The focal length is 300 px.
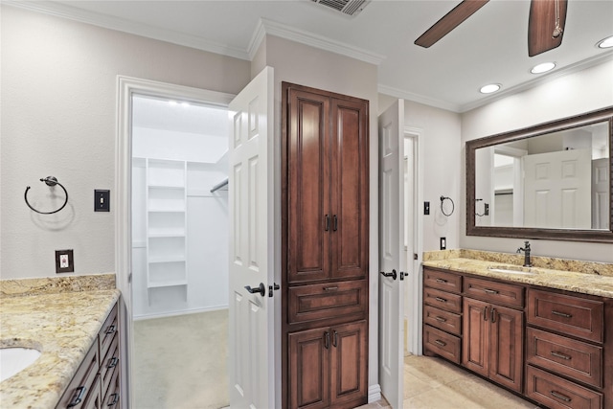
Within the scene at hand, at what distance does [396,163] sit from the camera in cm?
203

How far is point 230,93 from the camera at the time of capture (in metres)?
2.13

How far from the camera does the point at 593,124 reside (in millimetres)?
2270

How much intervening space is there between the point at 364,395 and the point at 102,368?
5.42 ft

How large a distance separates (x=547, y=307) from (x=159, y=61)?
3077mm

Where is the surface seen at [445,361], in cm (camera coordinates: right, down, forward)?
(131, 148, 278)

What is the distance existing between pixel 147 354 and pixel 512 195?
385 cm

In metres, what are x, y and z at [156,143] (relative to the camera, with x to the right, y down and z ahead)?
(-2.08, -0.85, 4.09)

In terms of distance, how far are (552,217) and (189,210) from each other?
4167 mm

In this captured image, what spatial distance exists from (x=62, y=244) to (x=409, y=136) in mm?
2889

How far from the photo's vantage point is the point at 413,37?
6.59 feet

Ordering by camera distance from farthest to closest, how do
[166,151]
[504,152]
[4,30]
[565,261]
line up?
[166,151], [504,152], [565,261], [4,30]

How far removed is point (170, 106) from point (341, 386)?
3.17 meters

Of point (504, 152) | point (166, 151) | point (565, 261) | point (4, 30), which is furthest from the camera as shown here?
point (166, 151)

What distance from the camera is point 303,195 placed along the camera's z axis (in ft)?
6.19

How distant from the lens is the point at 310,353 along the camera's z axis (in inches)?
74.8

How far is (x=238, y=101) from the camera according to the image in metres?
1.94

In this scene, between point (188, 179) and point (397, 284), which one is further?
point (188, 179)

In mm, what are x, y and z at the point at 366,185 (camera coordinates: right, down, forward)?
(422, -135, 2082)

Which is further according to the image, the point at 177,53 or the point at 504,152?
the point at 504,152

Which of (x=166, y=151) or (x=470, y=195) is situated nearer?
(x=470, y=195)

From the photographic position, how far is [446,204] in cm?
313

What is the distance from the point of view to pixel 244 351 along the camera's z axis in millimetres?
1857
